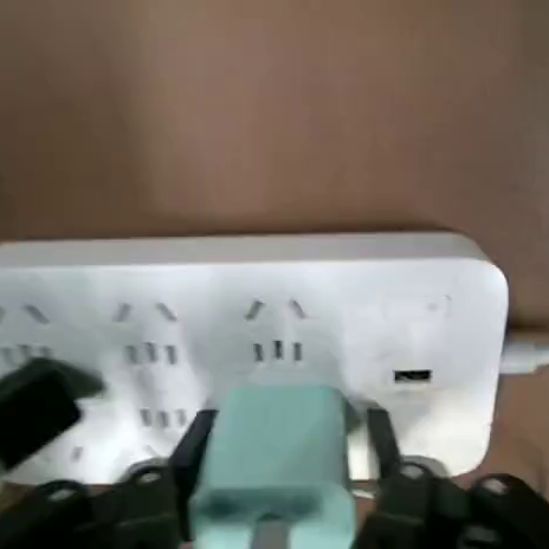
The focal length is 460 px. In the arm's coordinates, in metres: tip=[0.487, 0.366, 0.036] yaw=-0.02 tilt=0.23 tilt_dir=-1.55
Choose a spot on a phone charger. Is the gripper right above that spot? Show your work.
Phone charger: at (277, 459)
Where the gripper would land: (295, 427)
Offset right in the image ≈ -0.002 m
Offset up in the image ≈ 0.019 m (measured parallel to the ground, though from here the point appears below the landing spot)
Image right, in the arm's axes = (cos(yaw), sin(yaw)) = (cos(-0.02), sin(-0.02)) = (1.000, -0.020)
Image up, in the arm's axes = (-sin(yaw), cos(yaw)) = (0.020, 1.000)
Move = offset right · image right + offset up · image up = -0.002 · (1.000, -0.020) + 0.019 · (0.020, 1.000) = (-0.002, 0.019) m
Target = tip + move = (0.487, 0.366) + (-0.002, 0.019) = (0.485, 0.385) m
Length of the move = √((-0.002)² + 0.019²) = 0.019 m
Lined up (within 0.02 m)? 0.019 < 0.02, so yes
